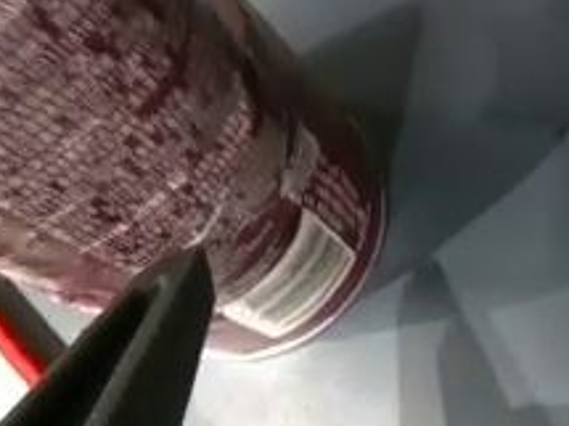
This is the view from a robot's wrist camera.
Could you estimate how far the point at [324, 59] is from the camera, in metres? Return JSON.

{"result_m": 0.237}

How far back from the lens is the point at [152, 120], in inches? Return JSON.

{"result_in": 5.0}

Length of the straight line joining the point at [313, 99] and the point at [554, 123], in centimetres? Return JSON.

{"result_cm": 6.9}

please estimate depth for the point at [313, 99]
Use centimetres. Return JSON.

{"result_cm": 17.7}

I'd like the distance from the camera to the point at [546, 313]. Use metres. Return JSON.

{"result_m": 0.195}

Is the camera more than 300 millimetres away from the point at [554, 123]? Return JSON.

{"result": false}

